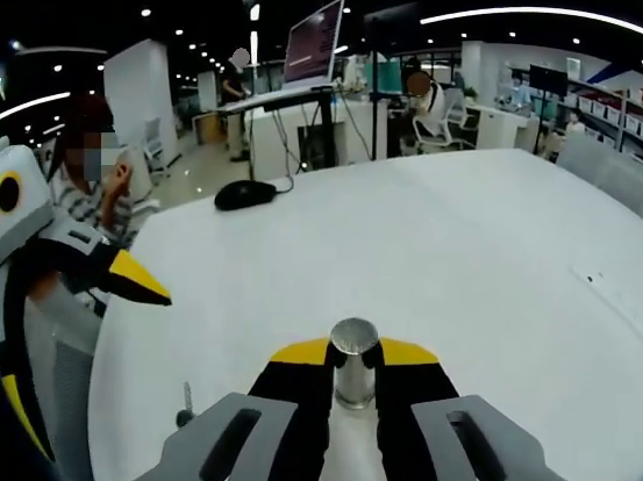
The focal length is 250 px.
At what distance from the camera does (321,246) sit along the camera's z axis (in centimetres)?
29.0

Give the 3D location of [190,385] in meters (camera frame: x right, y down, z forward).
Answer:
(-0.109, 0.116, 0.153)

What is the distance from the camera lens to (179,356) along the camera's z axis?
0.176 m

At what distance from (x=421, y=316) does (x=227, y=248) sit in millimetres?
242

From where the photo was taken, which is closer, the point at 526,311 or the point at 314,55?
the point at 526,311

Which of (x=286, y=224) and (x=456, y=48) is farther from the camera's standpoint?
(x=456, y=48)

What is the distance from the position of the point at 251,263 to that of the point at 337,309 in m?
0.119

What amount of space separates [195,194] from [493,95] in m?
5.778

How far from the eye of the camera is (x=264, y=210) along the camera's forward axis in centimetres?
37.7

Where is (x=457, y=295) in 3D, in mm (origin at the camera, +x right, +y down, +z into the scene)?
(128, 54, 204)

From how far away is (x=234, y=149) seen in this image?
339.2cm

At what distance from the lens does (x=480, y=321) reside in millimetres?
176

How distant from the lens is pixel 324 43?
17.97 inches

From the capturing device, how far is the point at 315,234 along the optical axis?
0.312 m

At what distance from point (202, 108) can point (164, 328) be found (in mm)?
5453

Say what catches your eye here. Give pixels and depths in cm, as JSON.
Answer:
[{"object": "upright metal pin", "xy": [356, 338], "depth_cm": 10.1}]

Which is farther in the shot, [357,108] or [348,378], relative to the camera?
[357,108]

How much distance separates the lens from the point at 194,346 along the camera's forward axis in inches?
7.29
